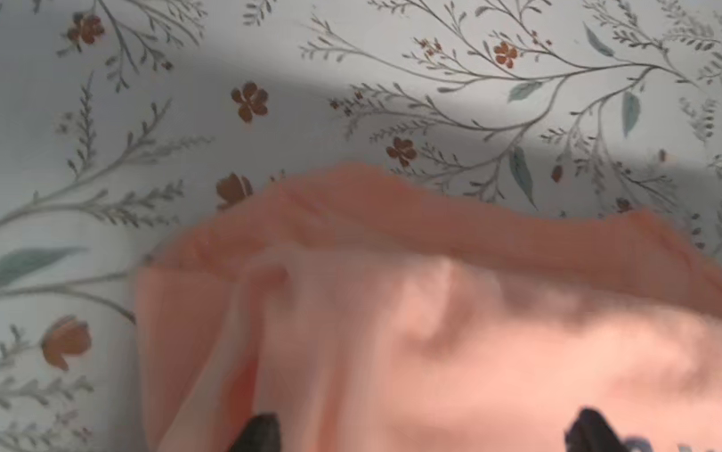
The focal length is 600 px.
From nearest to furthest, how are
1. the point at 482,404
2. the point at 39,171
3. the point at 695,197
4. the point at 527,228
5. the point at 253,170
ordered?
the point at 482,404 < the point at 39,171 < the point at 253,170 < the point at 527,228 < the point at 695,197

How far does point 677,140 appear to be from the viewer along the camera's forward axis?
1.174 feet

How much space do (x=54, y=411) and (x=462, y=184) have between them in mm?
183

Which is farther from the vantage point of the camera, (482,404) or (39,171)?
(39,171)

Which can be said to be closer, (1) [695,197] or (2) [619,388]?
(2) [619,388]

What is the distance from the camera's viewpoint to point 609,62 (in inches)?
13.80

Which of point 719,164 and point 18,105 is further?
point 719,164

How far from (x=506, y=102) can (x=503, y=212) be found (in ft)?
0.197

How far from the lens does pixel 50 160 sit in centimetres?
23.7

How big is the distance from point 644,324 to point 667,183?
0.204 metres

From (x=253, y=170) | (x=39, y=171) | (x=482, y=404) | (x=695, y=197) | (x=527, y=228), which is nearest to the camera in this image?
(x=482, y=404)

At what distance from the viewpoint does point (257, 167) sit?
0.864 ft

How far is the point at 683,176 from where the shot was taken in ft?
1.158

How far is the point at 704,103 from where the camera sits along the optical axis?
37.3 cm

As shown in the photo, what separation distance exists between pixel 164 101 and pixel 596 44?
0.834 ft

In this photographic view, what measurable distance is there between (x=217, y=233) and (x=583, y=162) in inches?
7.90

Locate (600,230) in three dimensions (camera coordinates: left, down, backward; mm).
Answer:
(-127, 1, -311)

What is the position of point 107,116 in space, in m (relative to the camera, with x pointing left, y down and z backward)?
(0.099, -0.042, -0.246)

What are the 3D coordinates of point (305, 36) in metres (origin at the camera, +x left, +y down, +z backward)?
(0.026, -0.086, -0.282)

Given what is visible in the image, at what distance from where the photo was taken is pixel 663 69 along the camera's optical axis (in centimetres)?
36.7

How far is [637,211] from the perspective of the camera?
32.7 cm

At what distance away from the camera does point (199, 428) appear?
0.193m

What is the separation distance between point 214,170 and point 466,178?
0.121 m
